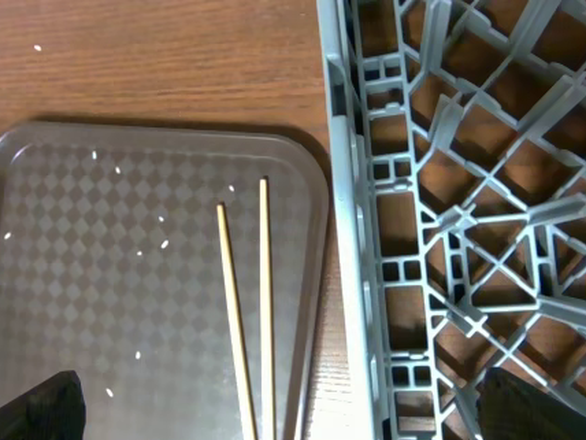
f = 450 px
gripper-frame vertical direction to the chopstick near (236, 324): down
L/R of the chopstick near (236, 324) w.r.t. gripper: left
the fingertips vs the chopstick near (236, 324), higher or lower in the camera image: lower
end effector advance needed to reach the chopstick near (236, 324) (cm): 20
